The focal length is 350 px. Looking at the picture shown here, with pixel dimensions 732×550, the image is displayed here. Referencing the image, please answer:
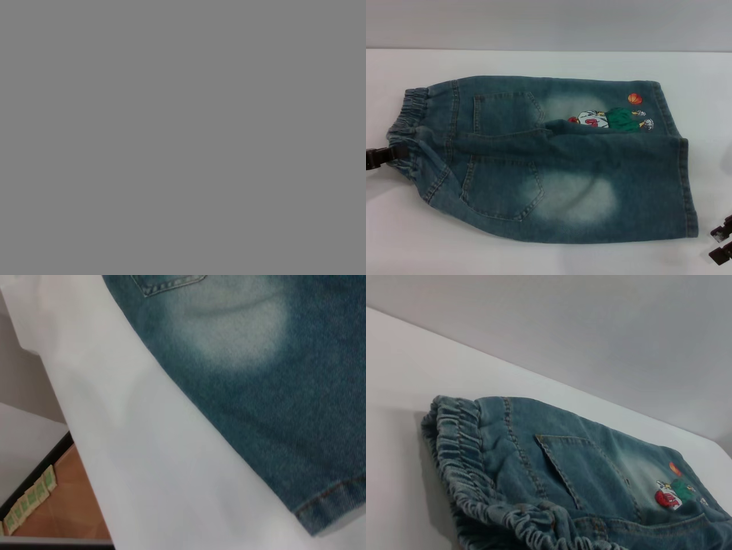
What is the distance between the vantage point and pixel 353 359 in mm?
223

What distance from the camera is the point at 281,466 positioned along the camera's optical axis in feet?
0.741

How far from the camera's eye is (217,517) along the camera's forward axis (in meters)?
0.240

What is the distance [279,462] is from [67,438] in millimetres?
1422

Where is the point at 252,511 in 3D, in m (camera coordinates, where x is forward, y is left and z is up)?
(0.228, -0.043, -0.064)

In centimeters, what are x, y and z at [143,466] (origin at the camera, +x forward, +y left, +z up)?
(28.9, 3.6, -4.4)

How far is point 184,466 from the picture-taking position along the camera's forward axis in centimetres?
26.7

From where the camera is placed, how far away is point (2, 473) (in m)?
1.503

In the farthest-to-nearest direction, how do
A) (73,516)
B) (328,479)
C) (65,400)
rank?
(73,516) > (65,400) > (328,479)

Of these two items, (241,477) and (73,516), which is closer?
(241,477)

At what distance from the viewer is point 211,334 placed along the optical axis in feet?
0.962

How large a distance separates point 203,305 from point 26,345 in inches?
10.77

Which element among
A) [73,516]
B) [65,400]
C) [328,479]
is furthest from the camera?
[73,516]

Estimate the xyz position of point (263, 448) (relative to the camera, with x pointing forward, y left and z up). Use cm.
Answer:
(23.7, -5.2, -2.4)

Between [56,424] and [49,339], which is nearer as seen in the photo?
[49,339]

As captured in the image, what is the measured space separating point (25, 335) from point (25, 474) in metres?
1.272

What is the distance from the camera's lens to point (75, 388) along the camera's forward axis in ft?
1.231

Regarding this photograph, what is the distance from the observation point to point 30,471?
1.575 m

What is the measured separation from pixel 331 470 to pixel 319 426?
29 millimetres

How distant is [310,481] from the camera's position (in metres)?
0.215

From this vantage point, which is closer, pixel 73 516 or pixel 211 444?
pixel 211 444

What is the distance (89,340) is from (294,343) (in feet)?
0.761

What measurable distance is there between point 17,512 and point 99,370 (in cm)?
152.6
